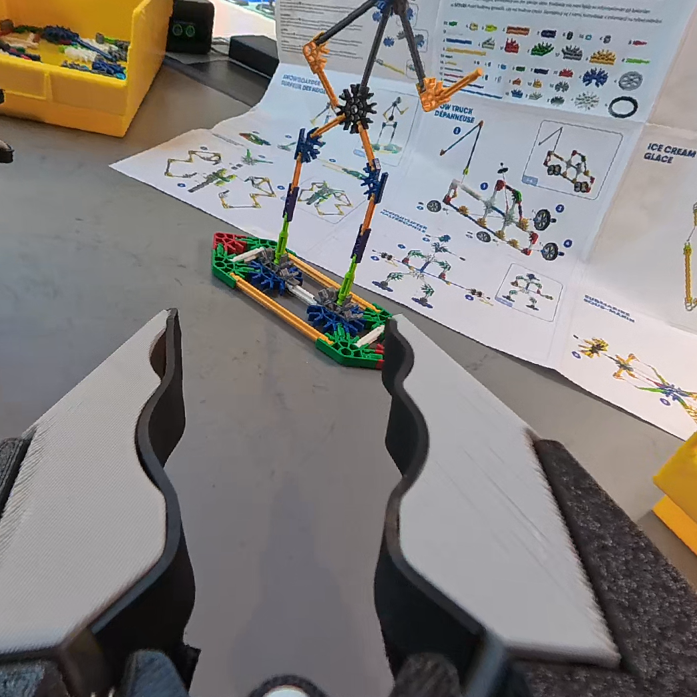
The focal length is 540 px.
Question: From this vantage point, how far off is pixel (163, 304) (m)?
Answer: It's 0.318 m away.

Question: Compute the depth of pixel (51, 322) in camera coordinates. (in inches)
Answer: 11.0 in, roughly.

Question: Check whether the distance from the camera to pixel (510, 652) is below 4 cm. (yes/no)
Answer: No.

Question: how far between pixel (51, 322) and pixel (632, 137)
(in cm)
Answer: Approximately 45.2 cm.

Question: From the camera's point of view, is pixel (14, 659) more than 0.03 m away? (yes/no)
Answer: Yes.

